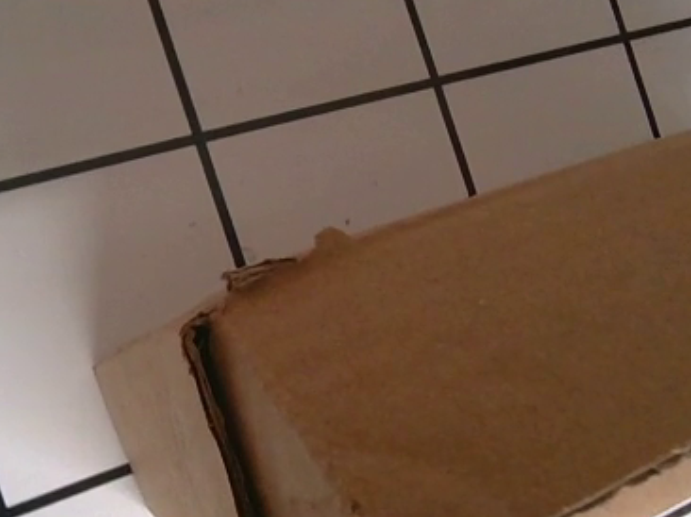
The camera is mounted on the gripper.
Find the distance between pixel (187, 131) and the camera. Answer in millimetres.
262 millimetres, roughly.

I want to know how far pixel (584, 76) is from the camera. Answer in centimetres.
33.4 centimetres, roughly.

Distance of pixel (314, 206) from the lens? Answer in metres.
Somewhere near 0.276 metres.

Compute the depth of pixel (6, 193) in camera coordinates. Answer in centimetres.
About 23.5 centimetres.

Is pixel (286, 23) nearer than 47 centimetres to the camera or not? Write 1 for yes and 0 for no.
1

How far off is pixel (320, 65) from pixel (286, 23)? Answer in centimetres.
My estimate is 2.0 centimetres.

